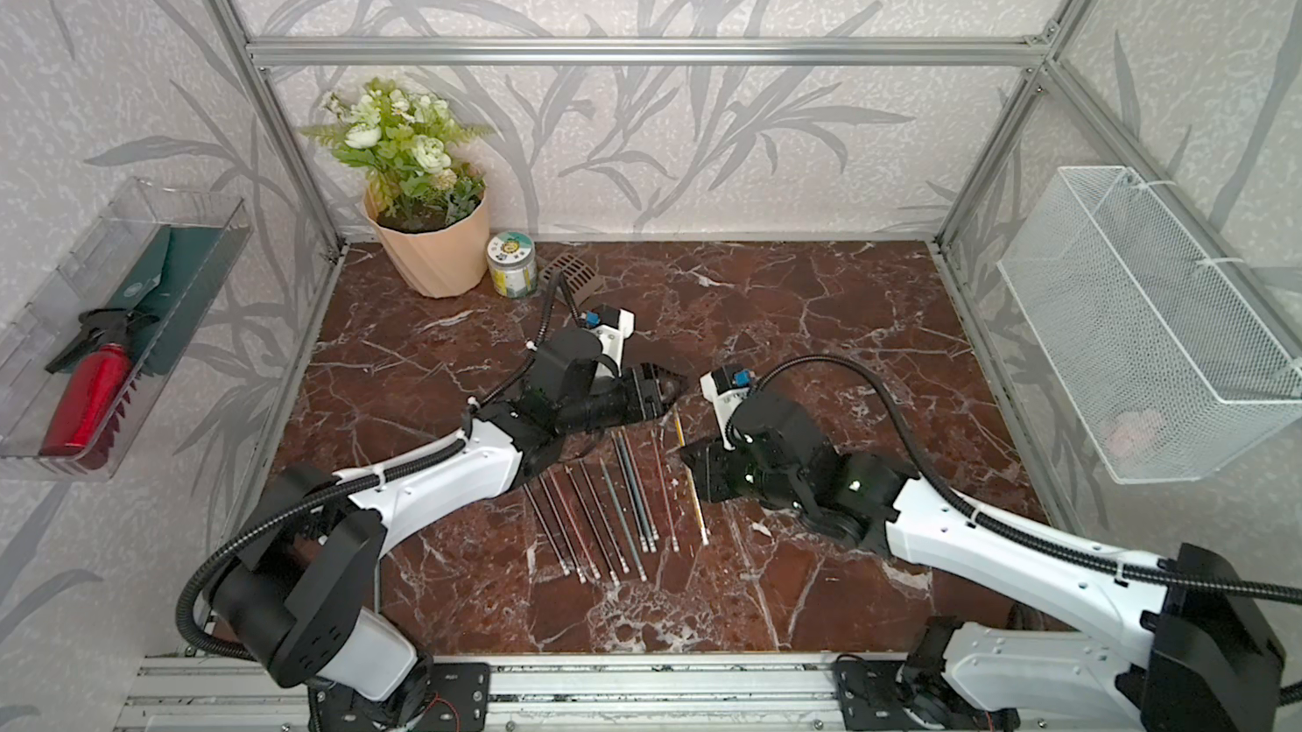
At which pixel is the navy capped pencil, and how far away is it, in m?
(643, 545), 0.862 m
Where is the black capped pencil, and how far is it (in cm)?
(593, 524), 88.0 cm
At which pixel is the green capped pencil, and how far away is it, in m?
(625, 446), 0.953 m
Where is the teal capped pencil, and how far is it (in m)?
(613, 491), 0.911 m
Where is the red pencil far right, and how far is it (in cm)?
(658, 453), 94.8 cm
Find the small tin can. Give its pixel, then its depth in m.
(513, 256), 1.098 m
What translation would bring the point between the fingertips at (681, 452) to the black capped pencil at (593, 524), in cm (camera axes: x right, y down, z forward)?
-11.2, 11.8, 7.7
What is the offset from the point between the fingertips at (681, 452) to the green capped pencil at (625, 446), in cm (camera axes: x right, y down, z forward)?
-6.7, 2.8, 15.0
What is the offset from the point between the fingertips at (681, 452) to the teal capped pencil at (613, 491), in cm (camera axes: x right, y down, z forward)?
-8.5, 8.2, 10.8
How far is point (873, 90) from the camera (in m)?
1.045
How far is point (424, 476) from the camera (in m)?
0.525
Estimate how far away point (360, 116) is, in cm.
95.2
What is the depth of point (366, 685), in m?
0.598
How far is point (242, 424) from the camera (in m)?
0.993
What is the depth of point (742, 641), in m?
0.794
